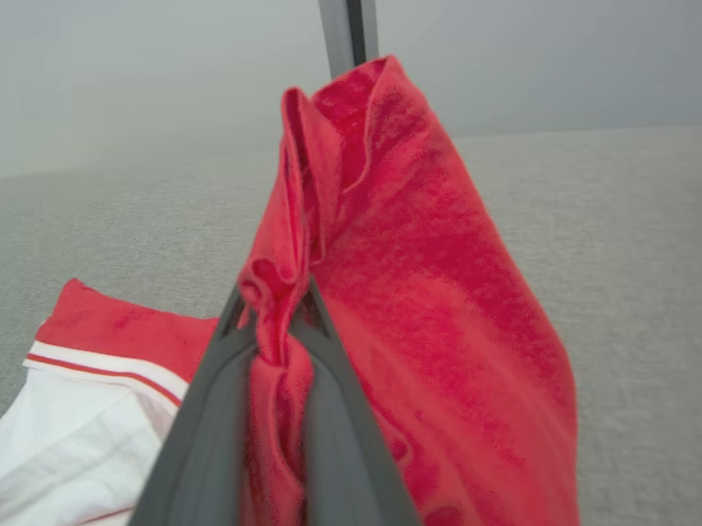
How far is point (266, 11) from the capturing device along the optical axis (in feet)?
1.771

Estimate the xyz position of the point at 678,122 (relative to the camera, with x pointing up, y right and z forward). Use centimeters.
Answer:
(19.0, 43.8, 60.0)

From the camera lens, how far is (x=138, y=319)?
0.730 feet

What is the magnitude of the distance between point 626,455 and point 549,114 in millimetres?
560

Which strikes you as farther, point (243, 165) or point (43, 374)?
point (243, 165)

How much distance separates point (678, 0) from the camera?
1.653 feet

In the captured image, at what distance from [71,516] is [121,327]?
100 mm

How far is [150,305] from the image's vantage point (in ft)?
0.800

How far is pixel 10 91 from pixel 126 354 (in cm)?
77.6

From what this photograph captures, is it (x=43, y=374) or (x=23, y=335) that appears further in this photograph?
(x=23, y=335)

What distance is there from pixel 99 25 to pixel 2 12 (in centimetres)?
17.8

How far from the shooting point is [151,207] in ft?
1.099

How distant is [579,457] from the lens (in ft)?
0.558

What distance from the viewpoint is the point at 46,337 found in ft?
0.709

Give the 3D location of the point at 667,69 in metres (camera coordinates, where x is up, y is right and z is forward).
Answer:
(0.246, 0.398, 0.559)

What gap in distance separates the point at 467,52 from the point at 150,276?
51.8 centimetres

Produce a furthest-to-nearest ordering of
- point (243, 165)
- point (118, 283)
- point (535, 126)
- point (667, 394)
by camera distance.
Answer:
point (535, 126) > point (243, 165) > point (118, 283) > point (667, 394)

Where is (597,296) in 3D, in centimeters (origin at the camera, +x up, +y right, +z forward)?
(-1.6, 12.0, 22.0)

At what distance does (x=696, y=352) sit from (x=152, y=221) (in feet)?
1.129

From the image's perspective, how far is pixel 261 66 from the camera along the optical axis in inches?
23.42

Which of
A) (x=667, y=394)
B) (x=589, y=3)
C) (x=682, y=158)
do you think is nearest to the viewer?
(x=667, y=394)

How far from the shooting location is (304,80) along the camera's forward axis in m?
0.607

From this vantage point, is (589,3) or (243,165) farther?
(589,3)
